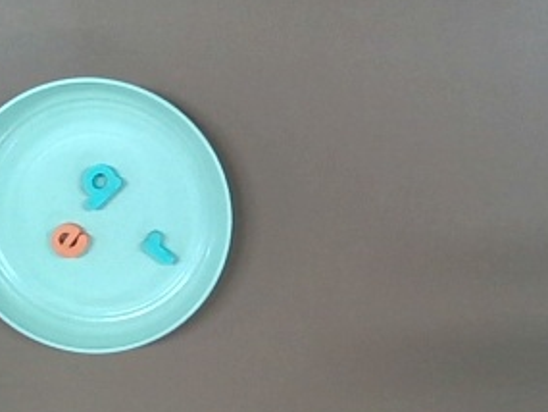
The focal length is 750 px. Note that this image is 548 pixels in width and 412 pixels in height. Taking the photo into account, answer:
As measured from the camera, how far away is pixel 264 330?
0.567 m

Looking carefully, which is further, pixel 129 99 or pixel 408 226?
pixel 408 226

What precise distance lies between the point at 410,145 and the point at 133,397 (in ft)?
0.936

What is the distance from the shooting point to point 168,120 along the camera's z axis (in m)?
0.523

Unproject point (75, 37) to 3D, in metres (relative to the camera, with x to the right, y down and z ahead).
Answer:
(-0.141, -0.120, 0.529)

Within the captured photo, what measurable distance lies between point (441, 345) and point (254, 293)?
150 mm

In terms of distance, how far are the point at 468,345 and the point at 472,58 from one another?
0.708 ft

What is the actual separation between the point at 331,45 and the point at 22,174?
241mm

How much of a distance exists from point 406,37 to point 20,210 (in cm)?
30.6

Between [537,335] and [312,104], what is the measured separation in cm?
24.9

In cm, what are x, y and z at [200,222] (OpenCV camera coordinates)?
(-5.3, 1.2, 54.1)

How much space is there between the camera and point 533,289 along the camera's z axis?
0.570 metres

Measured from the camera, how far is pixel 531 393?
1.911 ft

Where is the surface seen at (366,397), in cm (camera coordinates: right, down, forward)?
(7.2, 14.9, 57.8)

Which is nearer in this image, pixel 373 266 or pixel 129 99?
pixel 129 99

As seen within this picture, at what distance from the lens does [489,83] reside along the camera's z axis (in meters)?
0.545

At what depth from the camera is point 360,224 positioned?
557mm

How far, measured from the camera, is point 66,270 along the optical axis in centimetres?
54.8

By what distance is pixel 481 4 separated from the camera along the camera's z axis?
0.537 metres

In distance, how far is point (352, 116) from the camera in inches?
21.45
